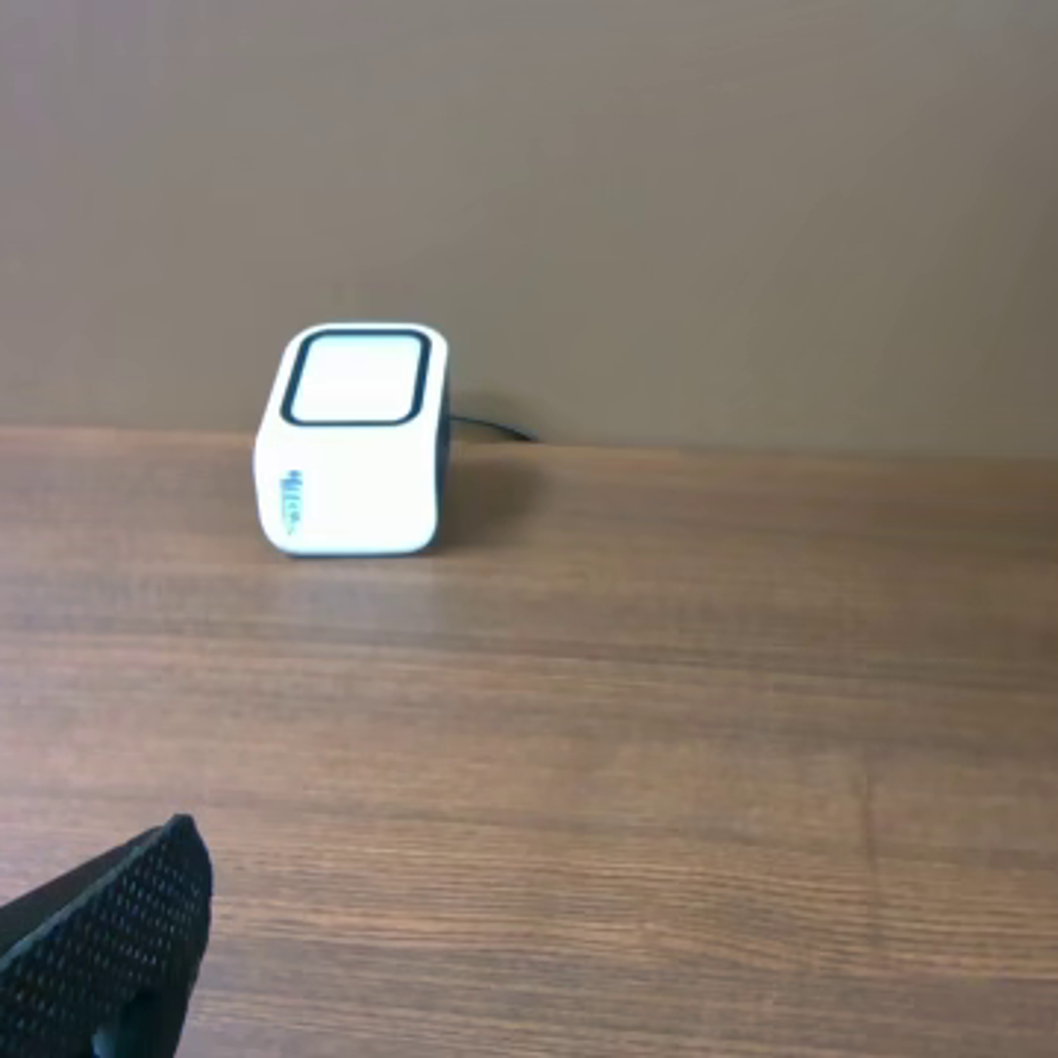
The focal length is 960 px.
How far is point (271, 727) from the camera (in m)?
0.375
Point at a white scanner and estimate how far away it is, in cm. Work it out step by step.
Location: (357, 424)
Edge pixels: (257, 439), (448, 439)
Size in the image = 448 - 257 = 191 px
Actual size ~ 9.4 cm
Depth = focal length * actual size / size in the image = 960 * 9.4 / 191 = 47.2 cm
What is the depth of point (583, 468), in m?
0.599
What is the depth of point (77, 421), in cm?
64.2
